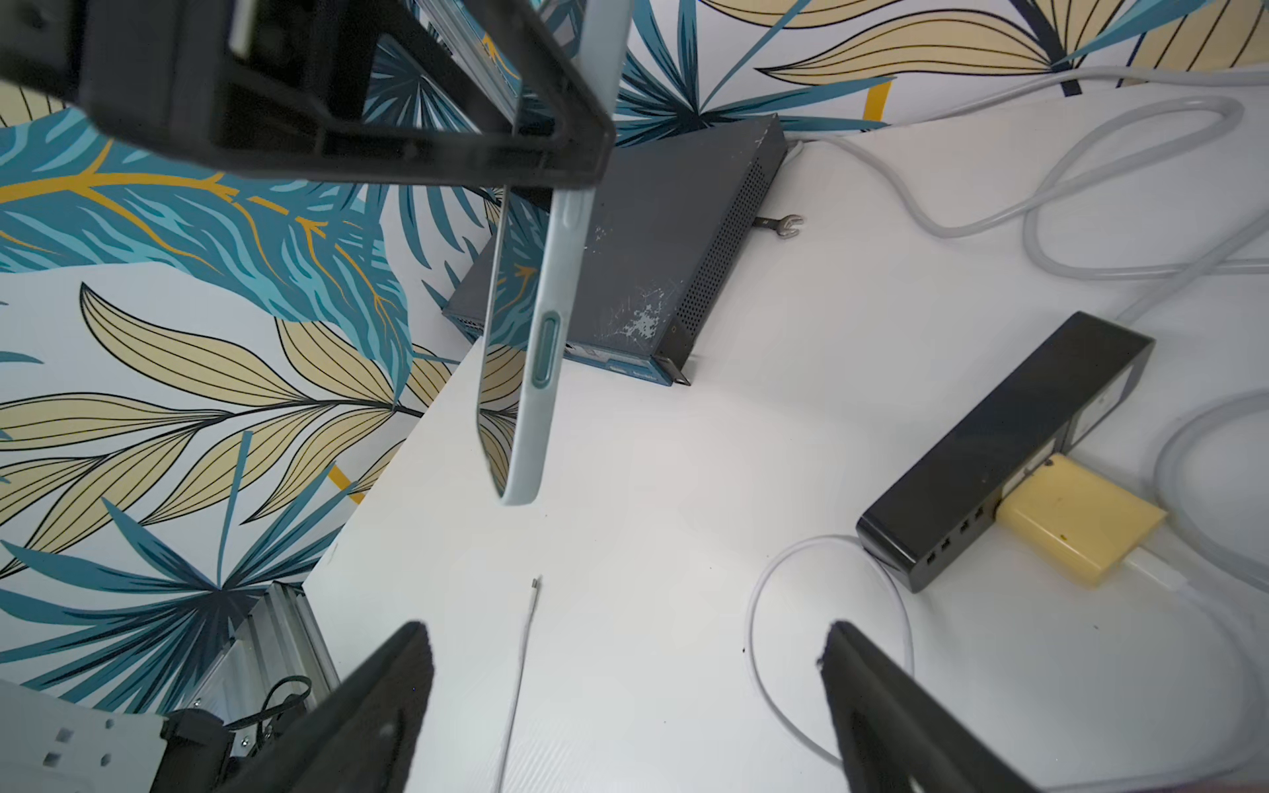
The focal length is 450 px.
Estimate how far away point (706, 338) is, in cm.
42.6
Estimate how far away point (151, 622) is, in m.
0.527
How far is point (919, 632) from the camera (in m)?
0.234
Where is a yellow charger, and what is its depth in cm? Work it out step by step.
Position in the image: (1073, 513)
Edge pixels: (1047, 556), (1105, 480)
Size in the image = sqrt((1105 - 1047)^2 + (556 - 480)^2) = 96 px
True size ≈ 4.2 cm
Distance = focal length * true size / size in the image = 450 * 4.2 / 96 = 19.7 cm
